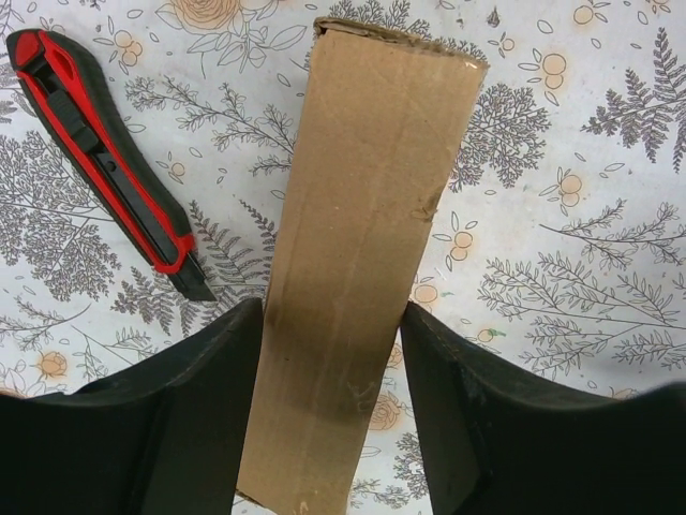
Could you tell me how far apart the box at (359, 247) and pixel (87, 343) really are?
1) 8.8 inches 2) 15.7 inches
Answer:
1)
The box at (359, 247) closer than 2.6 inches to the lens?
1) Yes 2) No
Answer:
2)
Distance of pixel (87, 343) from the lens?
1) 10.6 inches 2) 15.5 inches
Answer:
1)
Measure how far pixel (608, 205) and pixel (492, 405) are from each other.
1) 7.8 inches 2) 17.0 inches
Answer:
1)
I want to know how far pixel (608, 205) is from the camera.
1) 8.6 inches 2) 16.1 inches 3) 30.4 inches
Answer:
1)
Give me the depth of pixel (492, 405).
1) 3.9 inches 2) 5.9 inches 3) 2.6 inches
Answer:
3)
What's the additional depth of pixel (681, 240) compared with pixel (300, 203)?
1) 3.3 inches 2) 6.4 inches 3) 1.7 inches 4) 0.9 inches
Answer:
1)
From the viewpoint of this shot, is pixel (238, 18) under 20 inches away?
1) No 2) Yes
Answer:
2)
